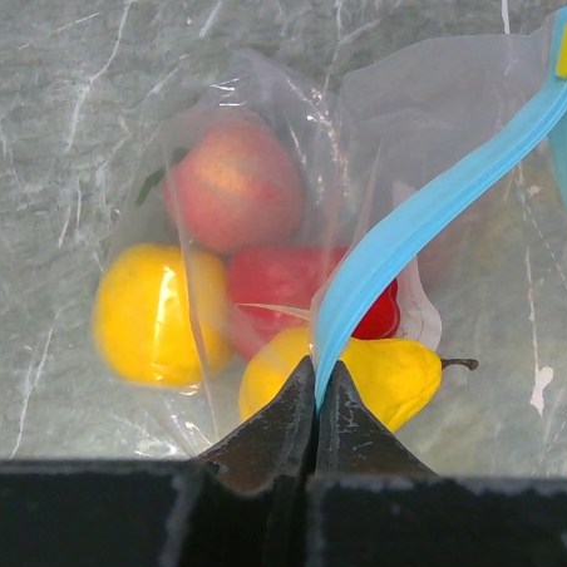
> If the robot picked up the red pepper, which horizontal direction would it need to carry it to reach the yellow fruit near (141,319)? Return JSON.
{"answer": "left"}
> Is the yellow fruit near (141,319) narrower than a width of 1 inch? Return JSON.
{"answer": false}
